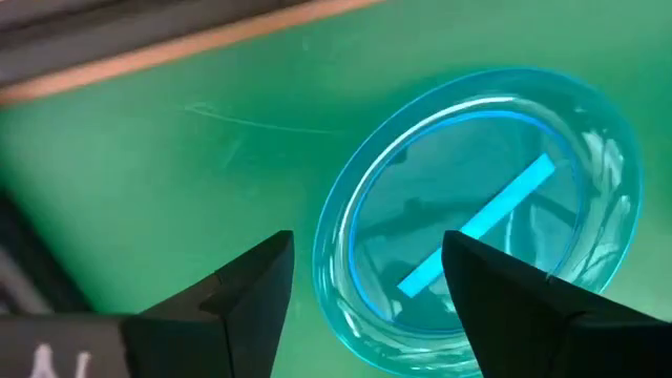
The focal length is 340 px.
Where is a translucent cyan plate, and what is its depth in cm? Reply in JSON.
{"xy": [500, 162], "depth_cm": 15.2}
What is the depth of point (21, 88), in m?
0.108
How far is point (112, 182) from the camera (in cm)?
12.5
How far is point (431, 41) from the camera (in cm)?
12.8
